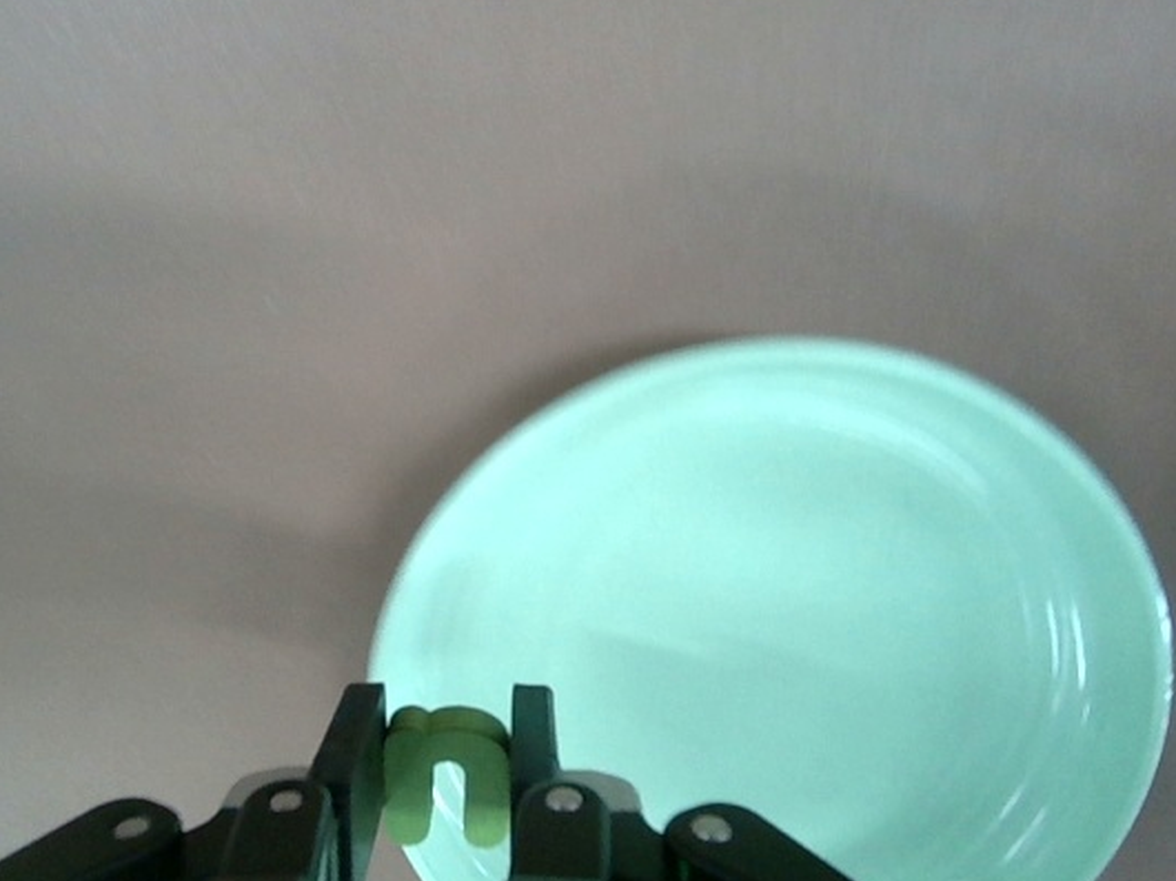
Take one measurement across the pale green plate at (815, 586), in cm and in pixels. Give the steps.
Real size ≈ 18.2 cm
Edge pixels: (485, 458), (1159, 750)
Apparent size = √((1159 - 485)² + (750 - 458)²) = 735 px
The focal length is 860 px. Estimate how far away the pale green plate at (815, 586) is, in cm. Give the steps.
Depth = focal length × real size / apparent size = 860 × 18.2 / 735 = 21.3 cm
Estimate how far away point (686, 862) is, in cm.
10.6
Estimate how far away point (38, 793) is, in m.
0.263
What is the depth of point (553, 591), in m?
0.232
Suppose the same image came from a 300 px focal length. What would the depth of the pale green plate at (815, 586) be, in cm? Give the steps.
Depth = focal length × real size / apparent size = 300 × 18.2 / 735 = 7.4 cm
